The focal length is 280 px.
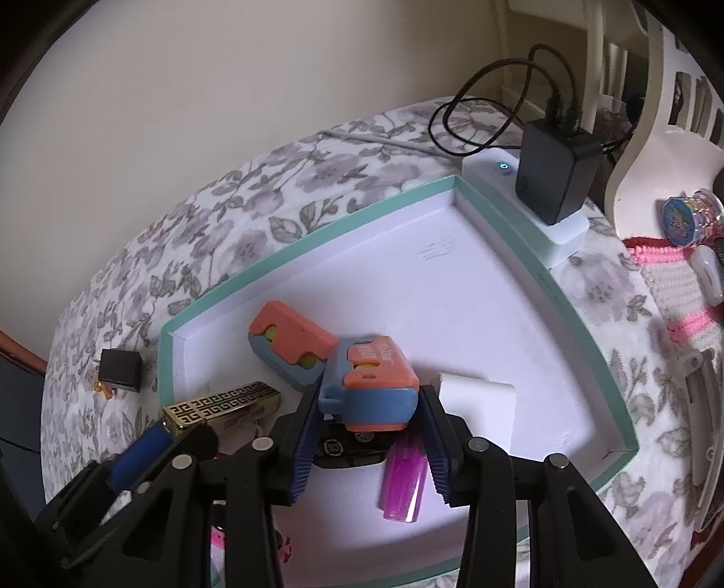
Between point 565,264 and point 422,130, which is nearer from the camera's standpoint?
point 565,264

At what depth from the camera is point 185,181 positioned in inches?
13.84

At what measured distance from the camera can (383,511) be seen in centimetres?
12.9

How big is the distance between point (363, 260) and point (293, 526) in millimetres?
197

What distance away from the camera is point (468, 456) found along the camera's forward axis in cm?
7.3

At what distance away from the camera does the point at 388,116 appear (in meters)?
0.309

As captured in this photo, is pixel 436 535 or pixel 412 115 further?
pixel 412 115

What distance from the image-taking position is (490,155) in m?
0.192

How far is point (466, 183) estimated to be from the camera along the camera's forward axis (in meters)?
0.181

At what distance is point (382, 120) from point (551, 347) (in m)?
0.342

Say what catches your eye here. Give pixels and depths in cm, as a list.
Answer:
- purple lighter (405, 480): 13.0 cm
- gold lighter (222, 405): 13.8 cm
- white block (478, 398): 12.2 cm

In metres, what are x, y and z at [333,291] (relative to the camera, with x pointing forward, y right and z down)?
(0.203, -0.025, -0.020)

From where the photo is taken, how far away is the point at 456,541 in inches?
4.50

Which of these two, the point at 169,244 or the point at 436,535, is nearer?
the point at 436,535

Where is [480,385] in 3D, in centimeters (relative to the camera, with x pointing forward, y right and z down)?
(12.5, 5.5, 3.2)

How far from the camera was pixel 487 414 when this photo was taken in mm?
118

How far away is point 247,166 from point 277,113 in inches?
3.67

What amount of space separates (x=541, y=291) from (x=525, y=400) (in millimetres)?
68
